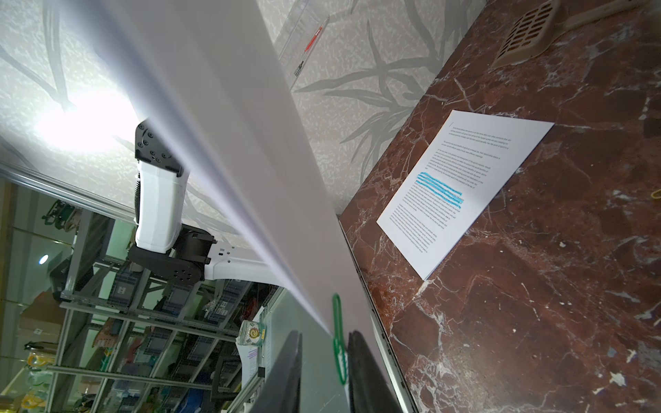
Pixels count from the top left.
What's the spacing between the jaw tips and the green paperclip near column 338, row 328?
1.1 centimetres
